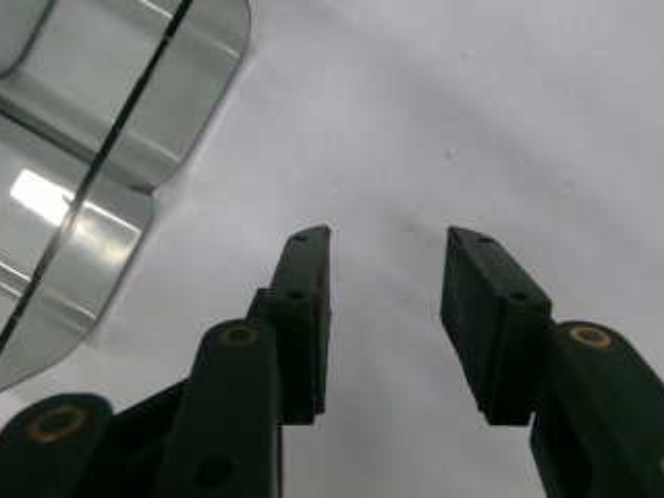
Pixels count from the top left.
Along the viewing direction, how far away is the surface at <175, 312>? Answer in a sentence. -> I'd say 15.0 cm.
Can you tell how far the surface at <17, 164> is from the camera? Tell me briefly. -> Around 14.8 cm.
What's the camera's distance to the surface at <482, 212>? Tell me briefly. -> 14.5 cm or so.
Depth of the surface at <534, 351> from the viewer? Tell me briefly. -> Estimated at 7.2 cm.
